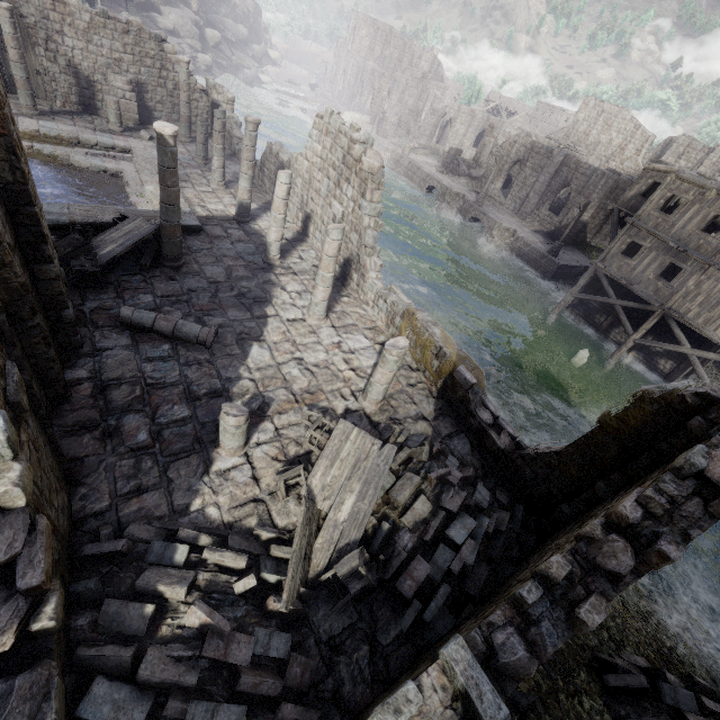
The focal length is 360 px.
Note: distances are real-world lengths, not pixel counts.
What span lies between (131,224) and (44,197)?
480 centimetres

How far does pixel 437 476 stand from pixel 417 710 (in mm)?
4390

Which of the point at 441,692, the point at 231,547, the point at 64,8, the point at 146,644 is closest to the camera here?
the point at 441,692

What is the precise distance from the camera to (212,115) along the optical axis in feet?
75.8

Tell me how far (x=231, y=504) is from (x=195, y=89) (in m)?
25.7

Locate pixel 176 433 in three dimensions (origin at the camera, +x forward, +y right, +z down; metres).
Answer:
(7.61, -3.89, 1.56)

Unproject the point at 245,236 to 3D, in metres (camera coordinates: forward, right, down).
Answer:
(14.67, -4.65, -5.02)

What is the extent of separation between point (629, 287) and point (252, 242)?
71.0ft

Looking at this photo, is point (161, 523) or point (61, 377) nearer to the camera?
point (161, 523)

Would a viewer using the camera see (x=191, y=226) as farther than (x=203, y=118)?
No

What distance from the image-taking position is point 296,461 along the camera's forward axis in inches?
316

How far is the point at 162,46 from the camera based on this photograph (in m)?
20.0

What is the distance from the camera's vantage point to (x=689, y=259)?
63.5ft

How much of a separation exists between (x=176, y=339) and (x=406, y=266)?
19545mm

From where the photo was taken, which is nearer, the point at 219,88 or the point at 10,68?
the point at 10,68

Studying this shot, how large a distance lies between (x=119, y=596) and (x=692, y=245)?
27.1 m

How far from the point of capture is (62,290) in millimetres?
7414

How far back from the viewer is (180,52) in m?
57.2

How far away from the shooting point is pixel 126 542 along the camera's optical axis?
18.5 feet

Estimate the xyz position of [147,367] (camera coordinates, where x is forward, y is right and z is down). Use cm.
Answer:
(859, -506, 17)

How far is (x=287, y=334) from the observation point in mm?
11156

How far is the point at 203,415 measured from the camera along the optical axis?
8.13 meters

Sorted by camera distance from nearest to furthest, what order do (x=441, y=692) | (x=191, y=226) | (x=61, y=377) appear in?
(x=441, y=692) → (x=61, y=377) → (x=191, y=226)
